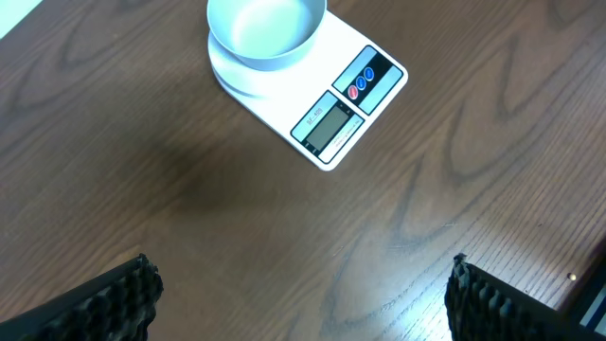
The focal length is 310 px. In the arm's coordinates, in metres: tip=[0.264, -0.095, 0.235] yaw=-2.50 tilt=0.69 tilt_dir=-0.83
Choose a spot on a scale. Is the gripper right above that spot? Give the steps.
Scale: at (318, 99)
Spot straight below the gripper: (321, 255)
Error right in the picture ≈ -0.002 m
Error up in the picture ≈ 0.168 m
Picture right, in the arm's axes = (cos(yaw), sin(yaw)) = (cos(-2.50), sin(-2.50)) = (-0.801, -0.598)
Picture up, in the arm's axes = (-sin(yaw), cos(yaw)) = (0.598, -0.801)
Move = error right × picture right + error up × picture up = -0.002 × (-0.801, -0.598) + 0.168 × (0.598, -0.801) = (0.102, -0.133) m
New position = tip + move = (0.264, -0.095) + (0.102, -0.133) = (0.366, -0.228) m
Distance to move = √(0.102² + (-0.133)²) = 0.168 m
Lined up (within 0.02 m)? 0.168 ≥ 0.02, so no
